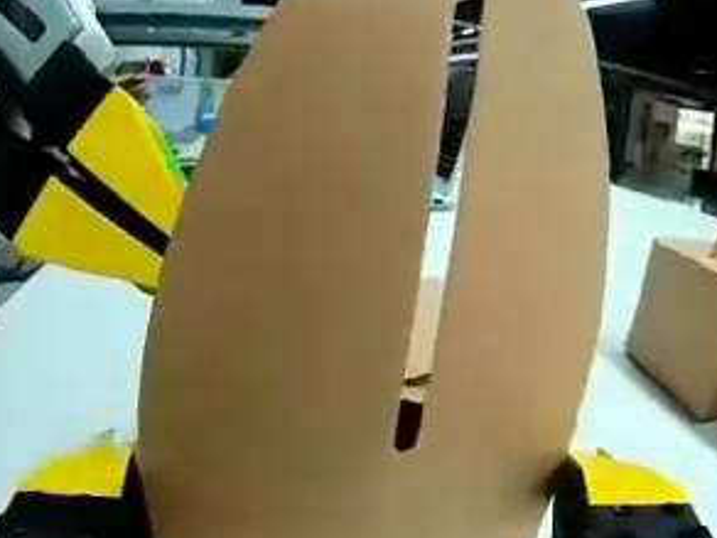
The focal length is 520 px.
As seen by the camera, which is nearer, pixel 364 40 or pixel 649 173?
pixel 364 40

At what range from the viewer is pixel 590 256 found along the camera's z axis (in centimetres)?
9.8

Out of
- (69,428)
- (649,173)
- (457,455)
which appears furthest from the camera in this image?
(649,173)

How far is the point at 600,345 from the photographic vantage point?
340 millimetres

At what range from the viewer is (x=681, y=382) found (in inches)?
10.27

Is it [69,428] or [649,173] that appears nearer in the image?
[69,428]

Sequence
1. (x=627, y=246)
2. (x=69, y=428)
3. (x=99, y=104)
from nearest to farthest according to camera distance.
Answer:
(x=99, y=104)
(x=69, y=428)
(x=627, y=246)

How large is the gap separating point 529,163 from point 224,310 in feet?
0.199

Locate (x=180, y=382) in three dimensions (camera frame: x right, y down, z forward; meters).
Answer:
(-0.031, 0.020, 0.086)

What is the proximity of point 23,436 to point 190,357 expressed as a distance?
6.58 inches

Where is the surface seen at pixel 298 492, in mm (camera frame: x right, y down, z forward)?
(-12, 44, 95)

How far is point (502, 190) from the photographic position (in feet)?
0.300

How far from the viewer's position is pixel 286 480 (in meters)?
0.094

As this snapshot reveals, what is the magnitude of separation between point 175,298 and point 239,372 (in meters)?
0.017

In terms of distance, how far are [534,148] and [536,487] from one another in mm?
75

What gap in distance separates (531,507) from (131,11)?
7.932 ft

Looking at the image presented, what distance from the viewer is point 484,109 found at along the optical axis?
8.8 cm

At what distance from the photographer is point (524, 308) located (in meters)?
0.096

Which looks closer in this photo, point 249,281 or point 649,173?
point 249,281

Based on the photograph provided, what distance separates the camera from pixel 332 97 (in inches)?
3.17

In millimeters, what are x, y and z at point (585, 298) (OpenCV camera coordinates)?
(47, 7, 99)

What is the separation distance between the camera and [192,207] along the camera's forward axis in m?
0.080

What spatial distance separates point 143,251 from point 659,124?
564.4 cm
